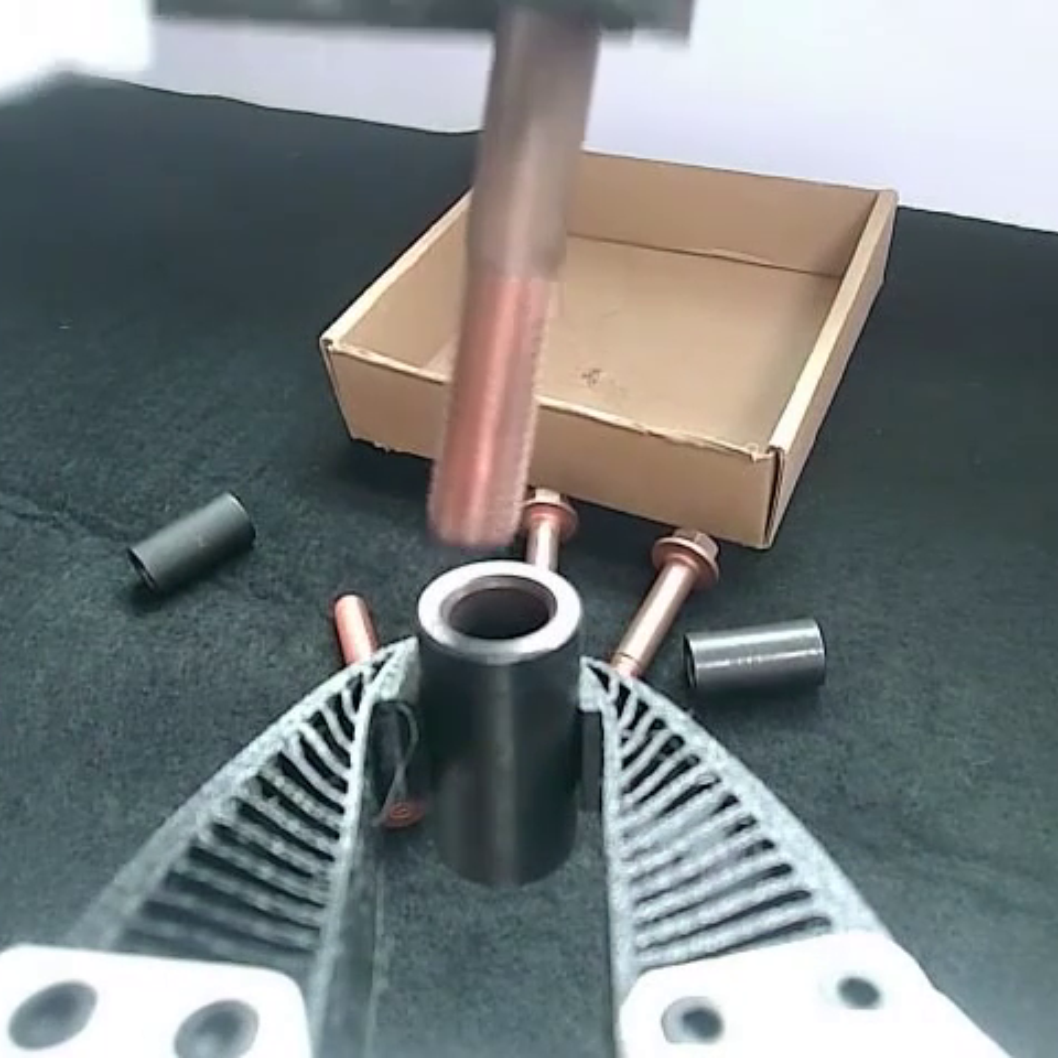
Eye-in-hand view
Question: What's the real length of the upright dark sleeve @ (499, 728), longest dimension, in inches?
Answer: Maybe 1.6 inches.

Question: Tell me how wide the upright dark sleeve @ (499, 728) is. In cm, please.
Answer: Close to 2.0 centimetres.

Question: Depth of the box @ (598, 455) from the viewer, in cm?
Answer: Looks like 30.8 centimetres.

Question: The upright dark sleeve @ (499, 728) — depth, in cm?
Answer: Looks like 11.4 centimetres.

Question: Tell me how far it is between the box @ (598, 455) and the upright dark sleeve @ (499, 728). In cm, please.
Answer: 20.0 centimetres or so.

